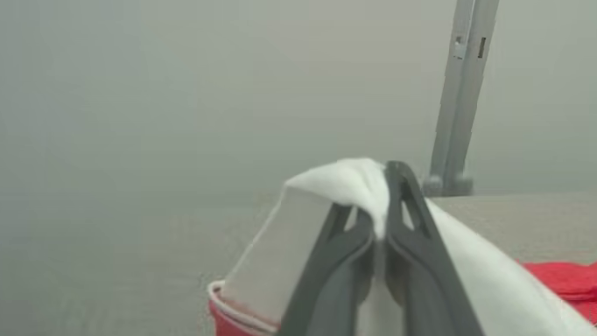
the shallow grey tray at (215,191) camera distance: not found
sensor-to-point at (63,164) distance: 71 centimeters
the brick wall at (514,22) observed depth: not visible
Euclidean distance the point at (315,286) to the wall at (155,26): 63 centimeters
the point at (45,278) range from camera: 38 centimeters
